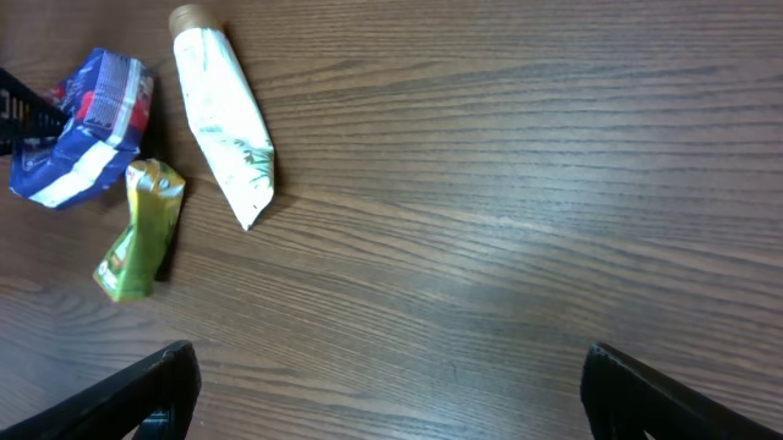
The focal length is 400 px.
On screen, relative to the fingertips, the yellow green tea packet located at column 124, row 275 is higher.
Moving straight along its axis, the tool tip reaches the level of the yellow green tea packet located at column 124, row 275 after 0.251 m.
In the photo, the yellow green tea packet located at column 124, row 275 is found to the left of the gripper.
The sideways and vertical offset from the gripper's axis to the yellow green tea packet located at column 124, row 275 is 0.258 m left and 0.138 m down.
